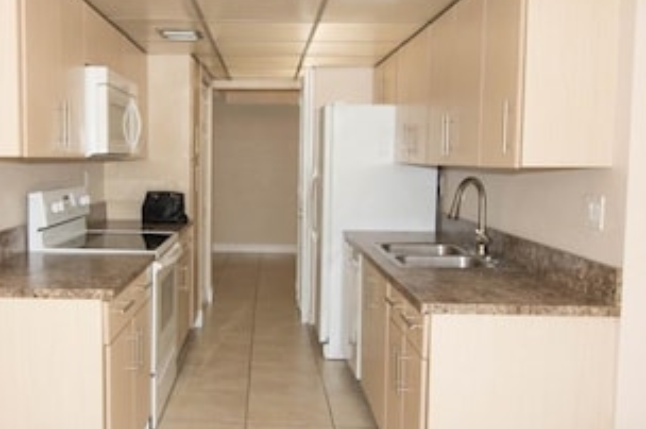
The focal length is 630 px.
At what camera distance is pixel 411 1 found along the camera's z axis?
119 inches

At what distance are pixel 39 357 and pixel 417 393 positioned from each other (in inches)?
54.4

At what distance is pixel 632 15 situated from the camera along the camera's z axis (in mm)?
2246

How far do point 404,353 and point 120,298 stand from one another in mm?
1135

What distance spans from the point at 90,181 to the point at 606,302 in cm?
344

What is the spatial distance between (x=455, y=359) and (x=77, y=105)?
1968 mm

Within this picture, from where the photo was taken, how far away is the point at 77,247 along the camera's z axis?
323 centimetres

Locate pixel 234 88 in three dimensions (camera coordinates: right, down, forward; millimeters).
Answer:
(-927, -1299, 6384)

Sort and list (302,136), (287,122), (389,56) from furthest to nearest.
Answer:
(287,122)
(302,136)
(389,56)

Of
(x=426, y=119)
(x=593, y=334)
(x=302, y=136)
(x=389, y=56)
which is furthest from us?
(x=302, y=136)

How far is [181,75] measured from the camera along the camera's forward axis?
4.86 metres

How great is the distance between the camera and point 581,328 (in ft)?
7.53

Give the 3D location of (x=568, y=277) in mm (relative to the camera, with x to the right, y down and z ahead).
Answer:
(942, 247, 2613)

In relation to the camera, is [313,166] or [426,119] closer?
[426,119]

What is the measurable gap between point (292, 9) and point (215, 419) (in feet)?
7.16

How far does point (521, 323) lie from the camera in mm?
2268

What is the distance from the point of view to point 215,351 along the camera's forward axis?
14.8ft

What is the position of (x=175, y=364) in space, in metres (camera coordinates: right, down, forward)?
(-0.91, 0.92, 3.74)

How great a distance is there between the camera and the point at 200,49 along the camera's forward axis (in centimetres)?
449

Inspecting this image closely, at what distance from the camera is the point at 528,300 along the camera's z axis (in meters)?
2.32

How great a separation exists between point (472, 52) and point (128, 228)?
256 cm

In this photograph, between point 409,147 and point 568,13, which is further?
point 409,147
